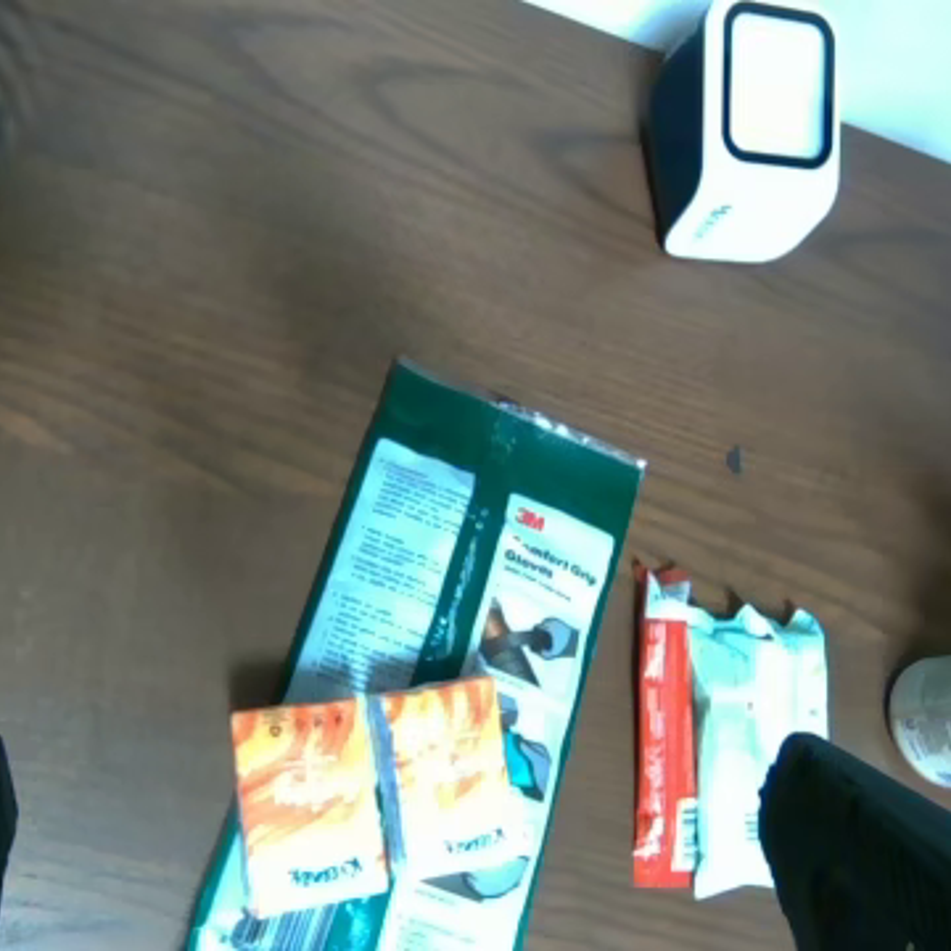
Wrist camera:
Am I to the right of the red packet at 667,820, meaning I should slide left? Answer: No
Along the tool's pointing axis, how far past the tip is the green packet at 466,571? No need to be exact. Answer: 274 millimetres
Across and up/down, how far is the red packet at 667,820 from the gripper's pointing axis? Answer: 132 millimetres to the right, 245 millimetres down
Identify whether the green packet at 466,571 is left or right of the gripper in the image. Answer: Right
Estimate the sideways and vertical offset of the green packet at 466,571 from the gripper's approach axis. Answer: 39 millimetres to the right, 146 millimetres down
